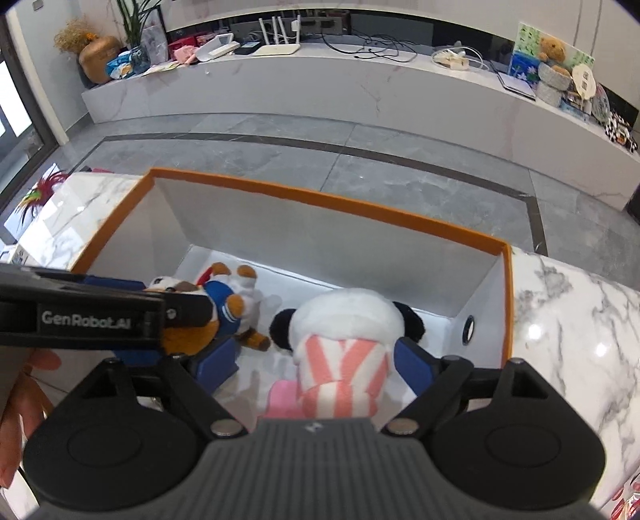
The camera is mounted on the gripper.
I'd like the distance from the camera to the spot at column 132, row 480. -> 3.3 centimeters
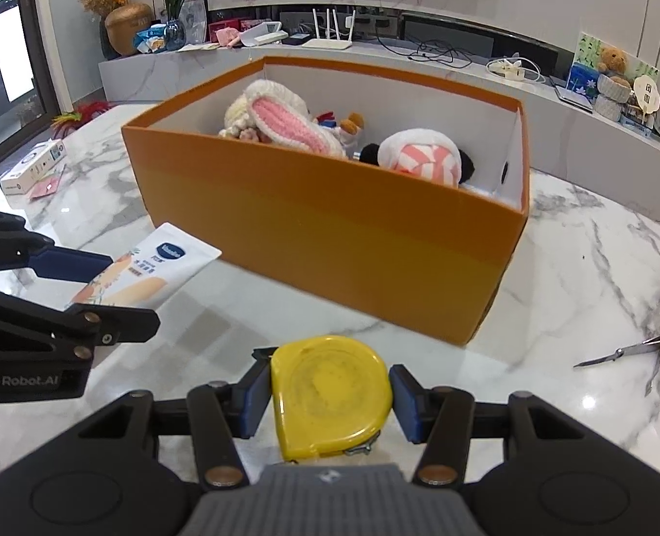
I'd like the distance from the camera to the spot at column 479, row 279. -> 18.7 centimeters
